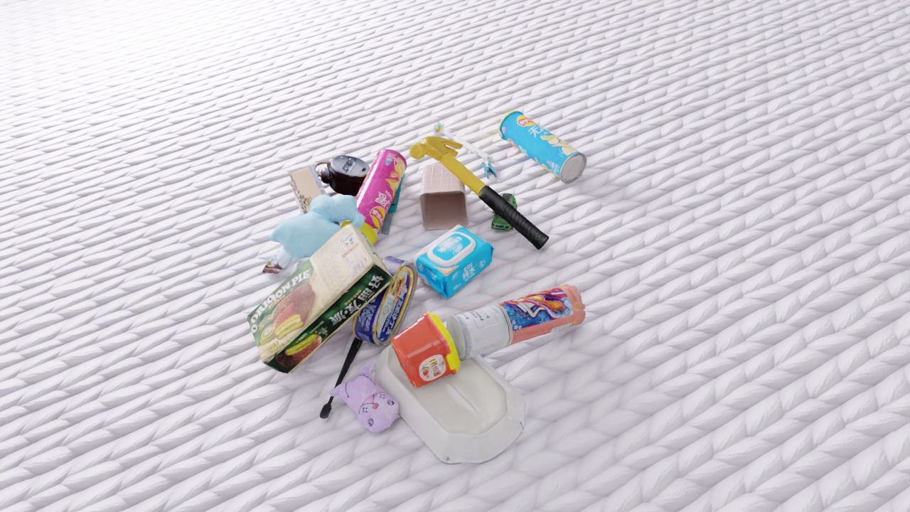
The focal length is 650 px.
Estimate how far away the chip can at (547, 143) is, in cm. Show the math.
Edges: (502, 120), (581, 174)
Actual size across the line of sight ≈ 20.4 cm
Size in the image = √((581 − 502)² + (174 − 120)²) = 96 px
Depth = focal length × actual size / size in the image = 650 × 20.4 / 96 = 138.1 cm
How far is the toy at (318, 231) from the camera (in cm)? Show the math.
Edges: (271, 260), (357, 209)
Actual size across the line of sight ≈ 17.9 cm
Size in the image = √((357 − 271)² + (260 − 209)²) = 100 px
Depth = focal length × actual size / size in the image = 650 × 17.9 / 100 = 116.3 cm
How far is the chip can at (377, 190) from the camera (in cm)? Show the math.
Edges: (395, 150), (361, 230)
Actual size across the line of sight ≈ 17.2 cm
Size in the image = √((395 − 361)² + (230 − 150)²) = 87 px
Depth = focal length × actual size / size in the image = 650 × 17.2 / 87 = 128.5 cm
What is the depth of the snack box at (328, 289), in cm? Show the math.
Edges: (259, 356), (374, 249)
Actual size across the line of sight ≈ 25.2 cm
Size in the image = √((374 − 259)² + (356 − 249)²) = 157 px
Depth = focal length × actual size / size in the image = 650 × 25.2 / 157 = 104.3 cm
